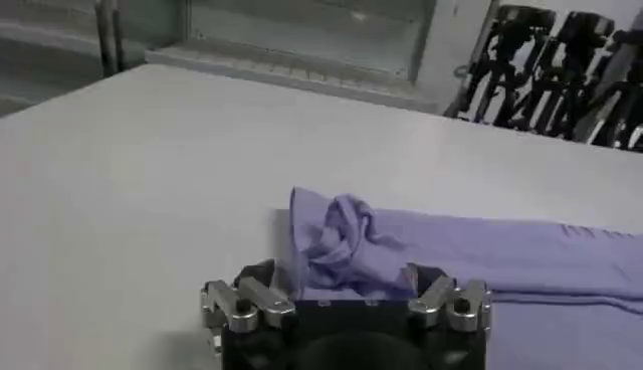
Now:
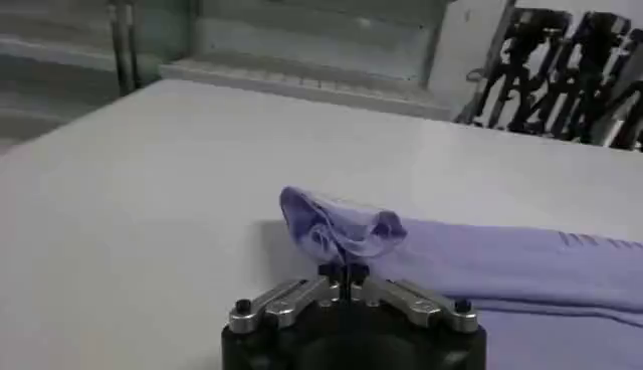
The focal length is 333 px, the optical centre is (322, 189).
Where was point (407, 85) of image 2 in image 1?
[396, 79]
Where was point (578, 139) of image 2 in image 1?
[562, 136]
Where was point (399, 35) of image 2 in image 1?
[389, 29]
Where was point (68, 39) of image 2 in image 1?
[51, 21]
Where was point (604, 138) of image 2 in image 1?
[587, 136]
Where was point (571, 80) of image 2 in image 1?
[555, 79]
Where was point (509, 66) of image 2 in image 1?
[495, 63]
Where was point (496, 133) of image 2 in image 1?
[478, 126]
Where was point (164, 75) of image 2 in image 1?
[149, 61]
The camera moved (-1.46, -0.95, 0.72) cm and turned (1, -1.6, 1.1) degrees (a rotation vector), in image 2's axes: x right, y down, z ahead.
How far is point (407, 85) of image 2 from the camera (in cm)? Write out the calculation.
Same point in image 1: (396, 79)
Lens distortion: small
Without the rotation = (396, 79) rotated by (-1, 1.6, -1.1) degrees = (403, 83)
Parallax in x = 403 - 407 = -4 px, too small to triangulate
Depth by eye ≈ 127.5 cm
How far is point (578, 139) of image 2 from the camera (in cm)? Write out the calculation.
Same point in image 1: (562, 136)
Lens distortion: small
Without the rotation = (562, 136) rotated by (-1, 1.6, -1.1) degrees = (575, 136)
Parallax in x = 575 - 578 = -3 px, too small to triangulate
Depth by eye ≈ 134.9 cm
